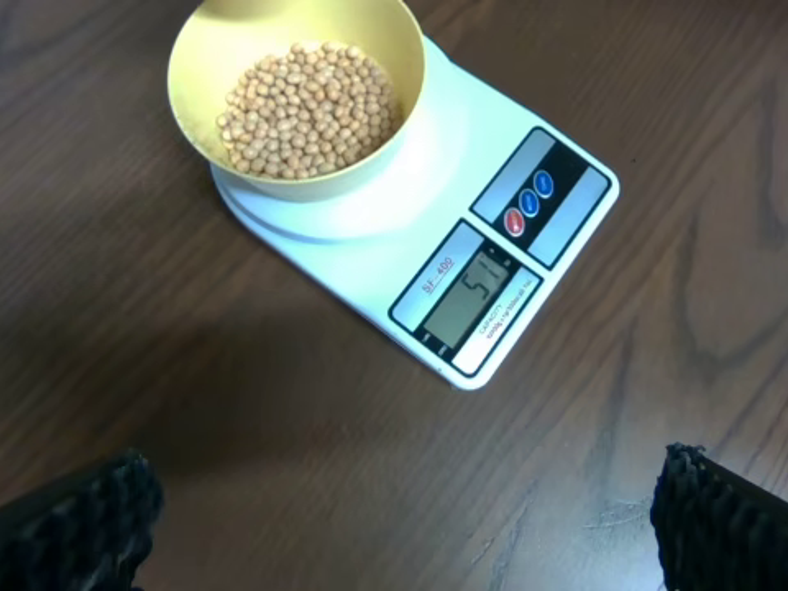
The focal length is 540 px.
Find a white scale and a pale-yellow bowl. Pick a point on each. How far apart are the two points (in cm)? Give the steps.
White scale: at (445, 260), depth ≈ 28.0 cm
Pale-yellow bowl: at (237, 30), depth ≈ 27.1 cm
Gap across the image ≈ 15.9 cm
Depth gap = 28.0 − 27.1 = 0.9 cm
Straight-line distance = √(gap across the image² + depth gap²) = √(15.9² + 0.9²) = 15.9 cm
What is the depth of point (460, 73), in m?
0.310
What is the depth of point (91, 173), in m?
0.317
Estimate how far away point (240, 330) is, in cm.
28.8
